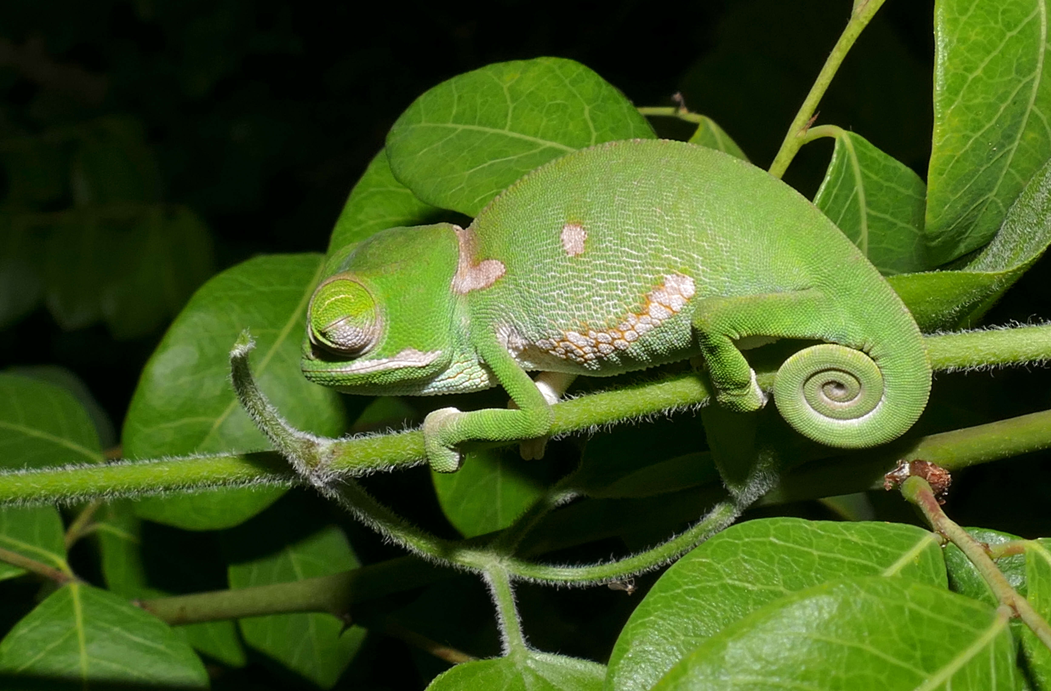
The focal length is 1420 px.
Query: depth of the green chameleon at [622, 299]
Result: 158 mm.
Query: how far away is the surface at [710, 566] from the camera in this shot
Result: 141 mm.
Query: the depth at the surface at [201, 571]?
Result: 242 mm.
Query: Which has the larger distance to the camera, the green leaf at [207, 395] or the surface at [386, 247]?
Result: The green leaf at [207, 395].
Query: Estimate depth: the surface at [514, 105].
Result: 182 mm.
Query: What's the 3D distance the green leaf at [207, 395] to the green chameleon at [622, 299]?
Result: 72 mm.
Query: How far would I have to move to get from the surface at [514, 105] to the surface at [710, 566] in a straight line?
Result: 69 mm.
